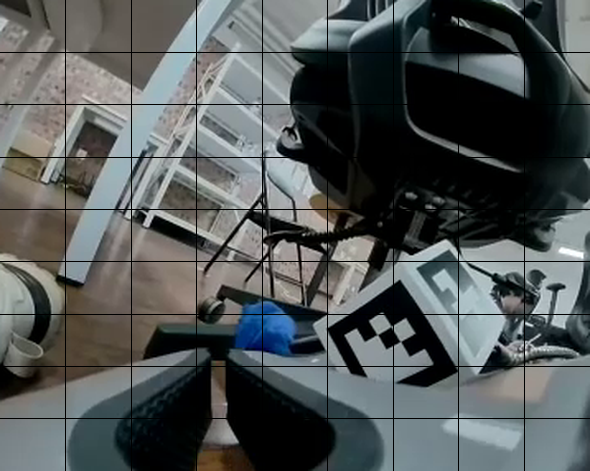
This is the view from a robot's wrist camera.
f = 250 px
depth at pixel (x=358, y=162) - 12 inches
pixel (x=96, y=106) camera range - 54 inches
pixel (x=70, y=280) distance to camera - 13 inches
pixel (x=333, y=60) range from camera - 11 inches
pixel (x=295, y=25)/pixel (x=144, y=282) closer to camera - pixel (x=144, y=282)
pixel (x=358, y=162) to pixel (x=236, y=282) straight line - 48 inches
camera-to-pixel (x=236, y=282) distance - 55 inches
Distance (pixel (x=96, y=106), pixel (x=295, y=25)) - 101 inches
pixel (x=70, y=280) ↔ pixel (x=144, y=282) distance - 10 inches
